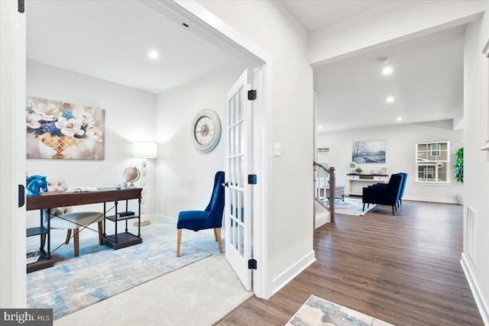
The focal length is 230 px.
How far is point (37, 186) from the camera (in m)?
2.461
